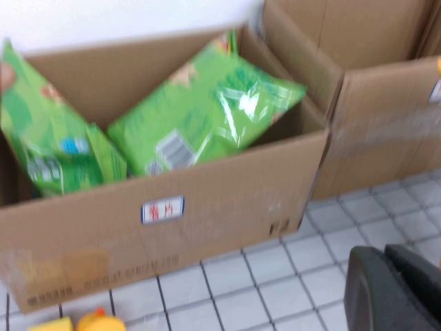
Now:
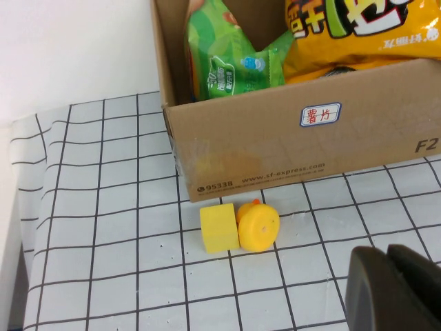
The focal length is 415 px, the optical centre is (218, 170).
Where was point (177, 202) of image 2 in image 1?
[5, 317]
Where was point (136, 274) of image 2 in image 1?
out of view
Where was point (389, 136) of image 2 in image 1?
[241, 223]
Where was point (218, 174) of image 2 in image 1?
[50, 282]
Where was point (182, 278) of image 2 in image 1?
out of view
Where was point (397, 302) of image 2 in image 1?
on the gripper
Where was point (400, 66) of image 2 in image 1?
[238, 159]
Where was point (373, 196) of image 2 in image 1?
[230, 286]
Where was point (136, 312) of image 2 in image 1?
out of view
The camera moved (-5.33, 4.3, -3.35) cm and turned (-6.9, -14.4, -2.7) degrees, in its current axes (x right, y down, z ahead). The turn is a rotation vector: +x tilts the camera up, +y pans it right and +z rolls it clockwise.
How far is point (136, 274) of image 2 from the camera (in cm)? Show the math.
Same point in image 1: out of view, so can't triangulate
Depth ~ 43.3 cm
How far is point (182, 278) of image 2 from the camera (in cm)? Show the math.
Same point in image 1: out of view, so can't triangulate
Depth ~ 42.5 cm
